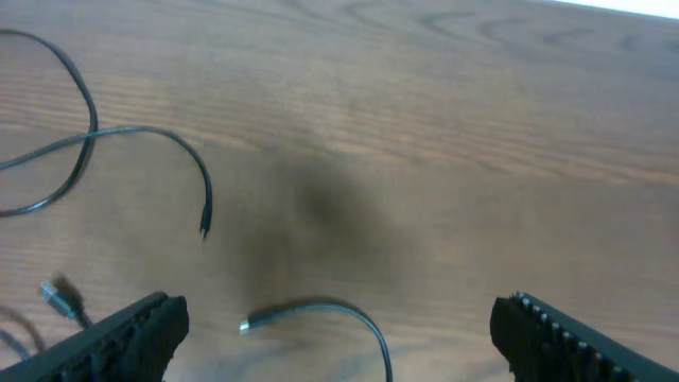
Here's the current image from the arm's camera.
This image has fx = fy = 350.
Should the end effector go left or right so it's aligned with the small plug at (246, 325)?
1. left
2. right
1
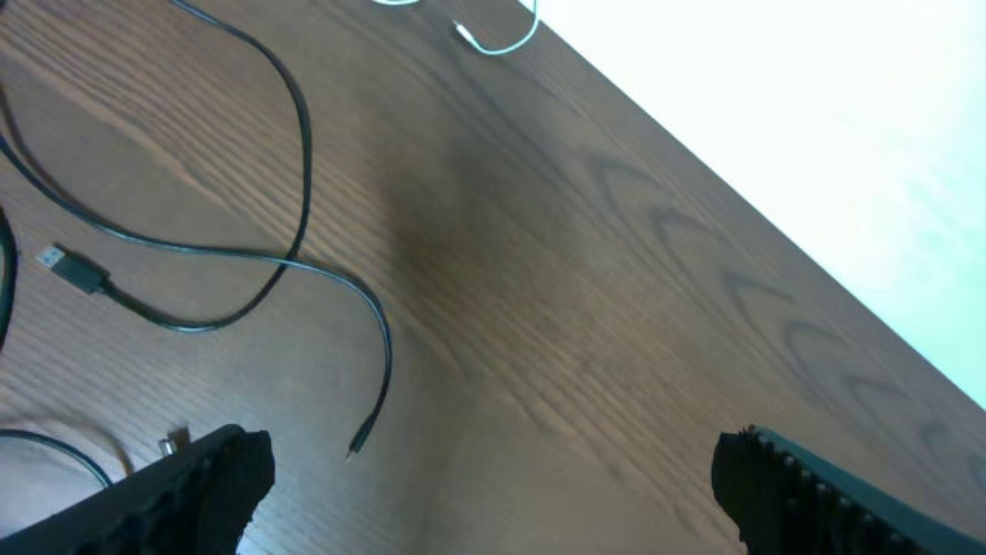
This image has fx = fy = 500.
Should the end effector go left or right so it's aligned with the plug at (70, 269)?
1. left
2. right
1
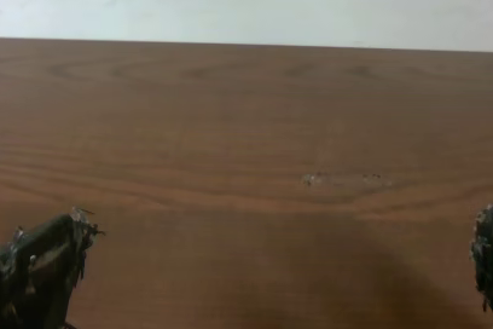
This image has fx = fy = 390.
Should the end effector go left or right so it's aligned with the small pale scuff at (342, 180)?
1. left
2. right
2
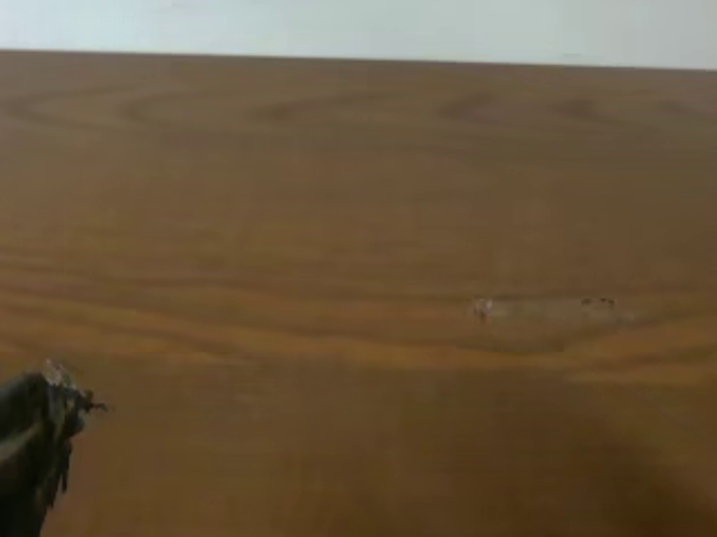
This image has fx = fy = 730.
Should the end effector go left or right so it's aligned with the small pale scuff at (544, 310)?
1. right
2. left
1
